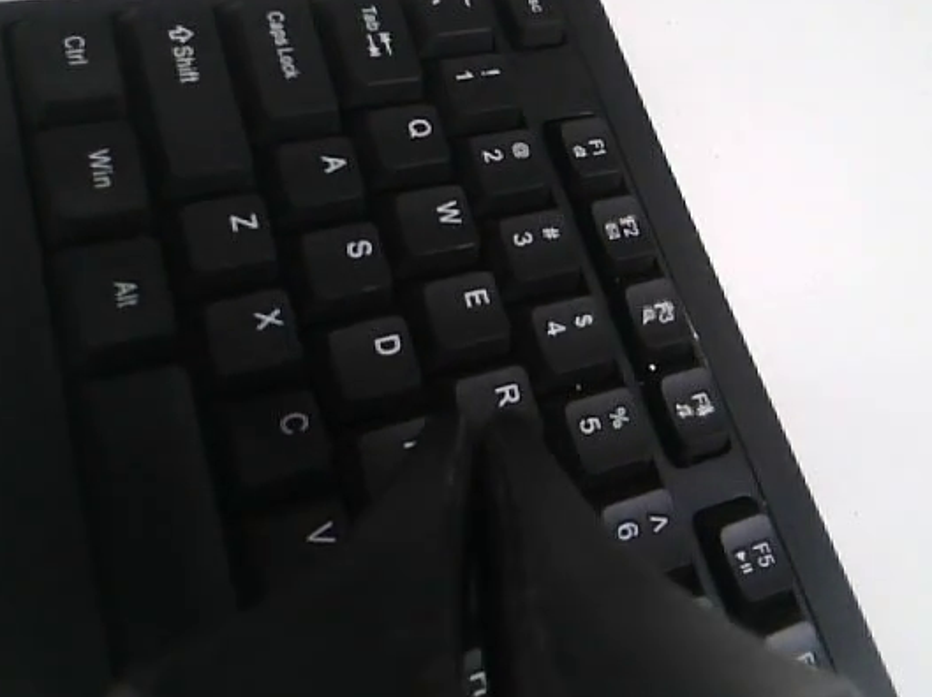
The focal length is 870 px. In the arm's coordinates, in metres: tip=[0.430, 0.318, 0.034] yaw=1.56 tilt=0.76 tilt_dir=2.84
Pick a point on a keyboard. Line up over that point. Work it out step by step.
Keyboard: at (265, 224)
Going straight down, the gripper lands at: (424, 538)
Error right in the image ≈ -0.032 m
Error up in the image ≈ 0.054 m
Image right, in the arm's axes = (cos(yaw), sin(yaw)) = (cos(1.56), sin(1.56)) = (0.011, 1.000)
Image up, in the arm's axes = (-sin(yaw), cos(yaw)) = (-1.000, 0.011)
Move = error right × image right + error up × image up = -0.032 × (0.011, 1.000) + 0.054 × (-1.000, 0.011) = (-0.054, -0.031) m
Target = tip + move = (0.430, 0.318) + (-0.054, -0.031) = (0.376, 0.287) m
Distance to move = √((-0.054)² + (-0.031)²) = 0.062 m
Lined up before moving (within 0.02 m)? 0.062 ≥ 0.02, so no
